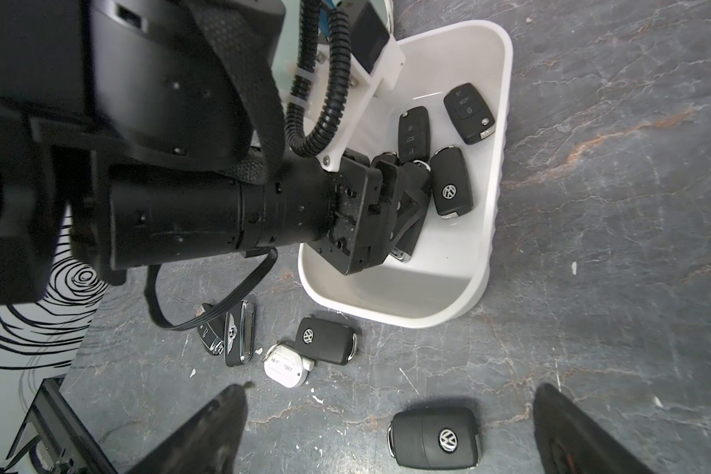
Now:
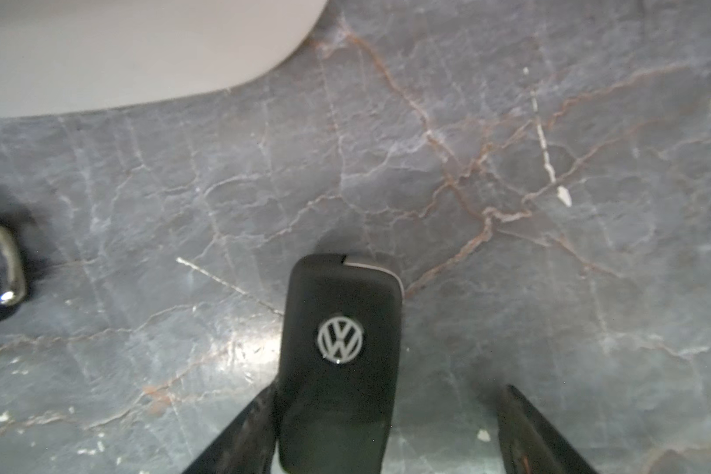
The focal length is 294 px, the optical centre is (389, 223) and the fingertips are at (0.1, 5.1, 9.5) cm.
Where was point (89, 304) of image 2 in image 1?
[365, 371]
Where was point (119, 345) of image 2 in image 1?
[368, 393]
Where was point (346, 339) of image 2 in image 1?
[450, 442]
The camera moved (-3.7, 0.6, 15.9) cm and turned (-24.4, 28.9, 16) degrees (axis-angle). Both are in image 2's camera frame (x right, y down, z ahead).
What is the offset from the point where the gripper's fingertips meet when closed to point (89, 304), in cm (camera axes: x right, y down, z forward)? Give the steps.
Match in image 1: (365, 371)
Lens distortion: small
With the camera's turn undone = (365, 371) rotated by (24.4, -28.9, -16) degrees = (237, 267)
Disparity in x = 237 − 89 = 148 px
Pixels from centre = 237 − 389 = -152 px
Depth = (focal length × move right − pixels from centre × move ahead) / disparity = (294 × (-3.7) − (-152) × 15.9) / 148 = (-1087.8 − (-2416.8)) / 148 = 1329 / 148 = 9.0 cm
Right of the camera ≈ -9.2 cm
Down from the camera ≈ 2.3 cm
Offset = (right, down, depth) − fingertips = (-9.2, 2.3, 9.0) − (0.1, 5.1, 9.5) = (-9.3, -2.8, -0.5) cm
Would closing now pinch that exact spot? no
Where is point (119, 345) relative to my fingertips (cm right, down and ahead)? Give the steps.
Match in image 1: (368, 393)
Lens distortion: small, but non-square pixels can throw off triangulation
Depth by eye ≈ 9.8 cm
Right of the camera ≈ -9.0 cm
Down from the camera ≈ 3.8 cm
Offset = (right, down, depth) − fingertips = (-9.0, 3.8, 9.8) − (0.1, 5.1, 9.5) = (-9.1, -1.3, 0.3) cm
Would closing now pinch that exact spot? no
